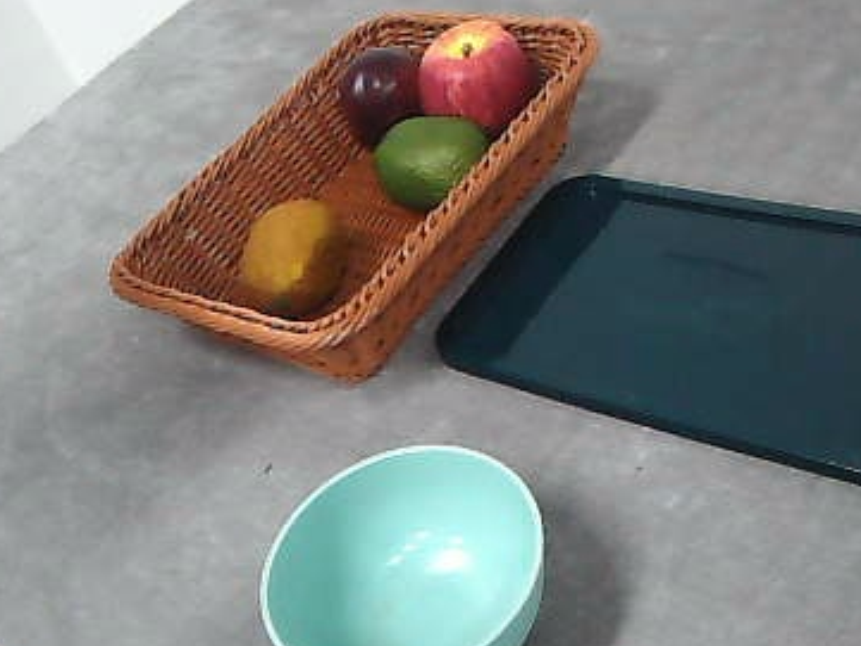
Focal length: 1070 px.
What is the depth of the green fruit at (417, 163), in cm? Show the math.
True size: about 6.3 cm
Opposite edges: (388, 195), (461, 117)
Size in the image = sqrt((461 - 388)^2 + (195 - 117)^2) = 107 px
Depth = focal length * true size / size in the image = 1070 * 6.3 / 107 = 63.0 cm
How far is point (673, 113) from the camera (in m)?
0.680
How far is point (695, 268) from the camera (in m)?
0.575
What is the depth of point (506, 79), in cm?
63.7
